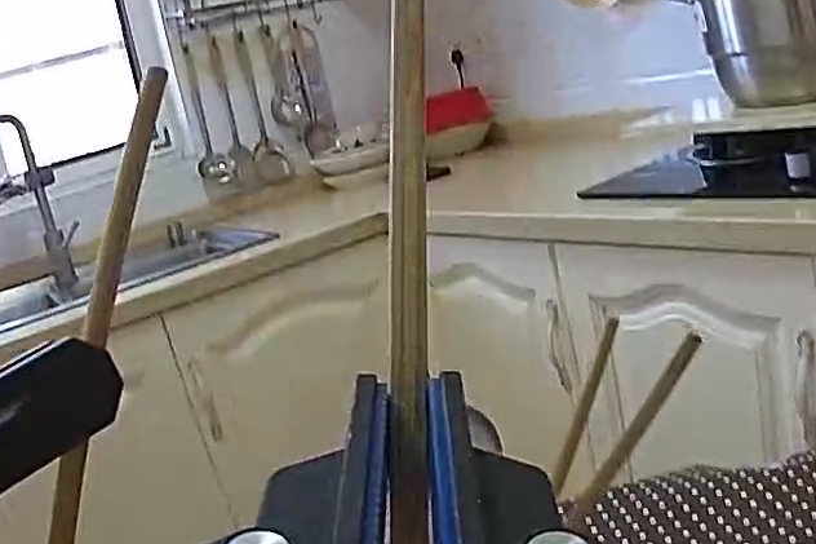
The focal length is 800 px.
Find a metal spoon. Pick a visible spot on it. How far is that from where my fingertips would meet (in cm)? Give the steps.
Where the fingertips would meet: at (414, 420), depth ≈ 12.9 cm
Metal spoon: at (242, 159), depth ≈ 183.0 cm
Forward = object depth − fingertip depth = 183.0 − 12.9 = 170.1 cm
Right of the fingertips ≈ -38.4 cm
Down from the fingertips ≈ -13.1 cm
Total distance = √(forward² + right² + down²) = √(170.1² + (-38.4)² + (-13.1)²) = 174.9 cm
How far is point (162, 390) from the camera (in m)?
1.175
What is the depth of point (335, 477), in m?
0.093
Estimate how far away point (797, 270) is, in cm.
74.5
